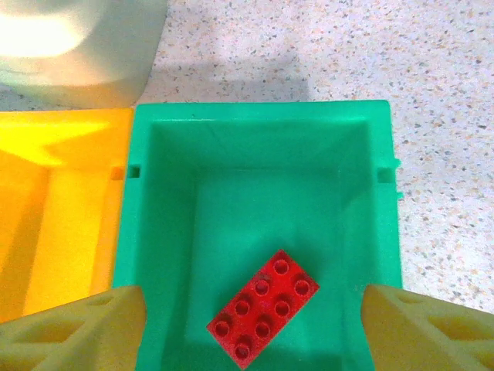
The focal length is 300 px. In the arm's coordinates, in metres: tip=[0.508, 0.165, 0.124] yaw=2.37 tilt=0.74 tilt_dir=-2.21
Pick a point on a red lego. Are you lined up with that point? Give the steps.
Red lego: pixel (280, 289)
Going straight down, the gripper lands at: (271, 288)
Offset right in the image ≈ 0.006 m
Offset up in the image ≈ 0.000 m
Image right, in the arm's axes = (cos(yaw), sin(yaw)) = (cos(2.37), sin(2.37)) = (-0.717, 0.697)
Image up, in the arm's axes = (-sin(yaw), cos(yaw)) = (-0.697, -0.717)
Move = offset right · image right + offset up · image up = 0.006 · (-0.717, 0.697) + 0.000 · (-0.697, -0.717) = (-0.004, 0.004) m
Target = tip + move = (0.508, 0.165) + (-0.004, 0.004) = (0.504, 0.169) m
Length of the move = √((-0.004)² + 0.004²) = 0.006 m
Lined up (within 0.02 m)? 0.006 < 0.02, so yes
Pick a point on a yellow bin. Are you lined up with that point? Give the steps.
Yellow bin: pixel (64, 158)
Going straight down, the gripper lands at: (271, 288)
Offset right in the image ≈ -0.135 m
Offset up in the image ≈ 0.085 m
Image right, in the arm's axes = (cos(yaw), sin(yaw)) = (cos(2.37), sin(2.37)) = (-0.717, 0.697)
Image up, in the arm's axes = (-sin(yaw), cos(yaw)) = (-0.697, -0.717)
Move = offset right · image right + offset up · image up = -0.135 · (-0.717, 0.697) + 0.085 · (-0.697, -0.717) = (0.038, -0.155) m
Target = tip + move = (0.508, 0.165) + (0.038, -0.155) = (0.546, 0.010) m
Length of the move = √(0.038² + (-0.155)²) = 0.160 m
Lined up (within 0.02 m)? 0.160 ≥ 0.02, so no
